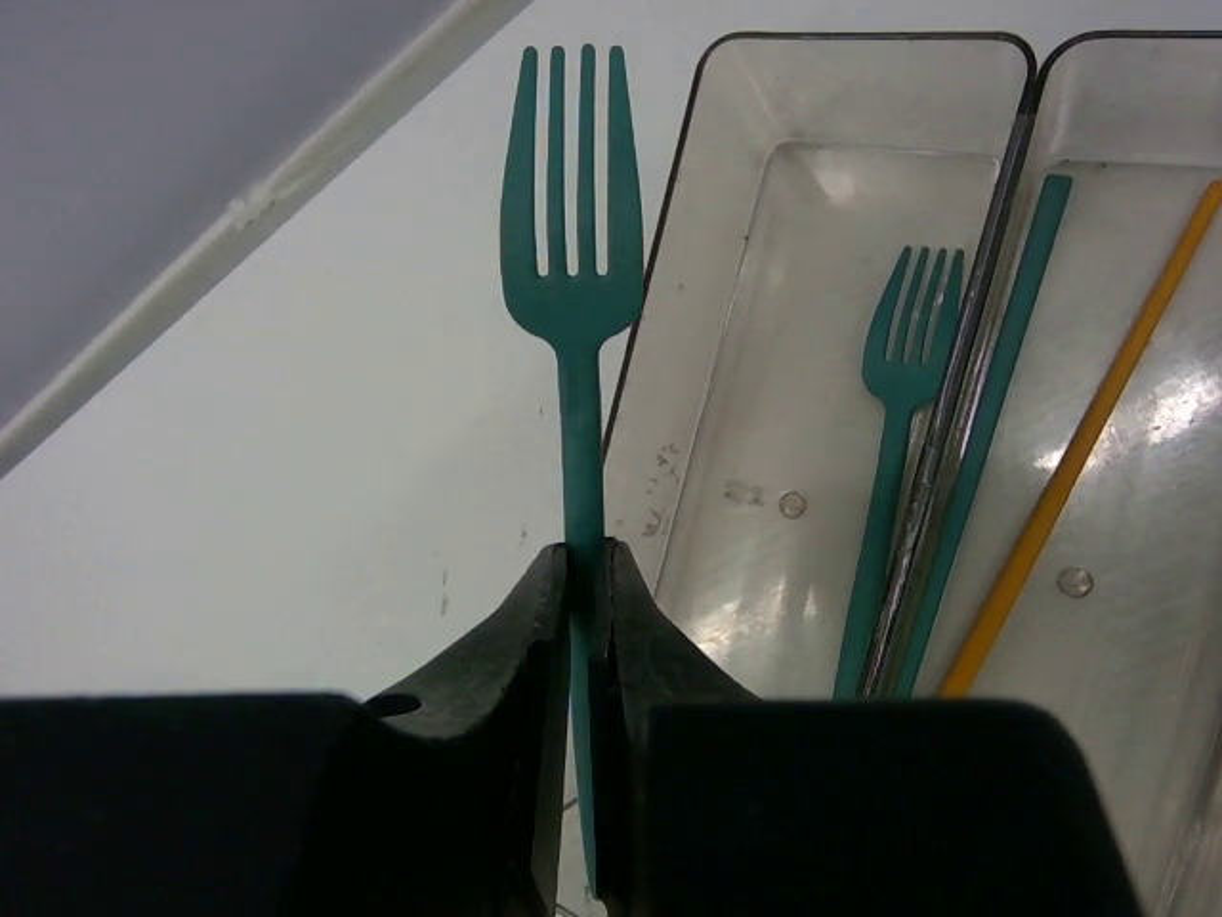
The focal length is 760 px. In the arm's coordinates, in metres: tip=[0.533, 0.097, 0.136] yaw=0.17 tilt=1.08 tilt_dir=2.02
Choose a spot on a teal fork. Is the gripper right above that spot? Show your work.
Teal fork: pixel (575, 310)
Spot straight below the gripper: (750, 563)
Error right in the image ≈ 0.008 m (measured in the arm's xy plane; from this camera angle, the point appears left of the landing spot)
Error up in the image ≈ 0.043 m
Image right, in the arm's axes = (cos(yaw), sin(yaw)) = (cos(0.17), sin(0.17)) = (0.986, 0.169)
Image up, in the arm's axes = (-sin(yaw), cos(yaw)) = (-0.169, 0.986)
Move = error right × image right + error up × image up = 0.008 × (0.986, 0.169) + 0.043 × (-0.169, 0.986) = (0.001, 0.044) m
Goal = tip + move = (0.533, 0.097) + (0.001, 0.044) = (0.534, 0.141) m
Length of the move = √(0.001² + 0.044²) = 0.044 m
Lined up (within 0.02 m)? 0.044 ≥ 0.02, so no
